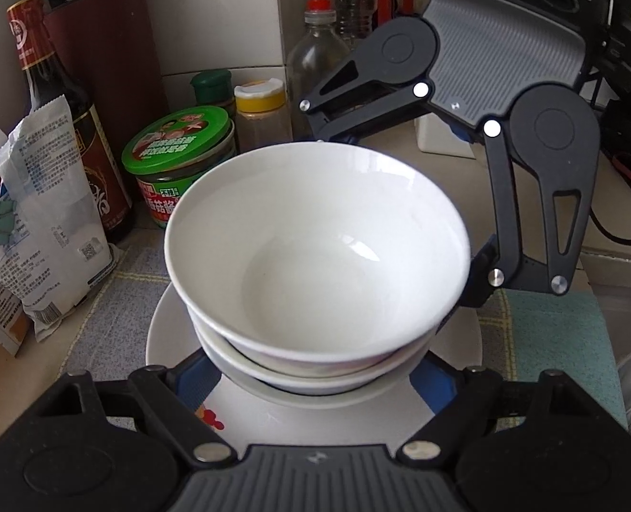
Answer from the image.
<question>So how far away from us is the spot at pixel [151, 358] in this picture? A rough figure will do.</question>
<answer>17 cm</answer>
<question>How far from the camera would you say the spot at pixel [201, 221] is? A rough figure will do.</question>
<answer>13 cm</answer>
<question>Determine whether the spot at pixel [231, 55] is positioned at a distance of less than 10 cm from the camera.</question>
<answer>No</answer>
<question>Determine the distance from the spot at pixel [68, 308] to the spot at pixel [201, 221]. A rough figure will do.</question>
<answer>20 cm</answer>
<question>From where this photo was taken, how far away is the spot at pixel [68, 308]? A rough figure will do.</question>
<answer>24 cm</answer>
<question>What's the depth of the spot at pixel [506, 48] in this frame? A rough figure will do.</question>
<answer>12 cm</answer>
